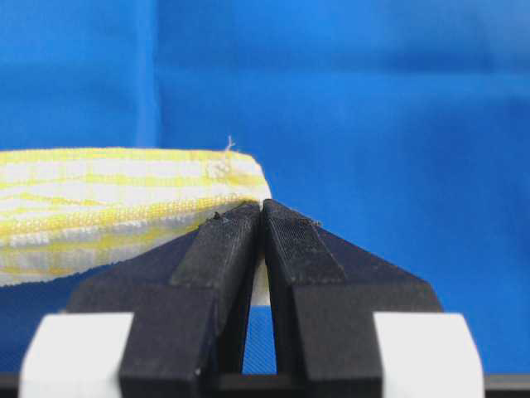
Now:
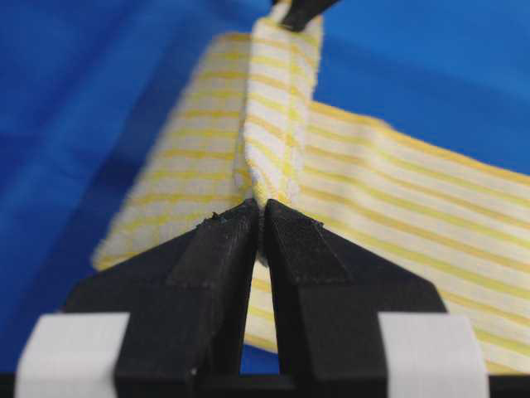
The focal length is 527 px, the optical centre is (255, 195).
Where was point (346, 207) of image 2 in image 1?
out of view
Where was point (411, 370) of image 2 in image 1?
on the gripper
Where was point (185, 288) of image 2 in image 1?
on the gripper
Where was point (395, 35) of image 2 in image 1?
out of view
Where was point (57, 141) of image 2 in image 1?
out of view
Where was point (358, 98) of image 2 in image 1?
out of view
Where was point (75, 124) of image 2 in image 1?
out of view
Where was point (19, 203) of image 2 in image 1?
out of view
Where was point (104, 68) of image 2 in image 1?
out of view
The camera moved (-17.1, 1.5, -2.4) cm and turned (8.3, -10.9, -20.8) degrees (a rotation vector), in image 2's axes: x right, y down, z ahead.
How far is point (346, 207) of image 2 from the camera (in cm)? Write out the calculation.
In image 1: out of view, so can't triangulate
Estimated depth ≈ 26.1 cm
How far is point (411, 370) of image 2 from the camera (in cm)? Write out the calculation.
In image 1: it moves with the camera, so can't triangulate
Estimated depth ≈ 6.6 cm
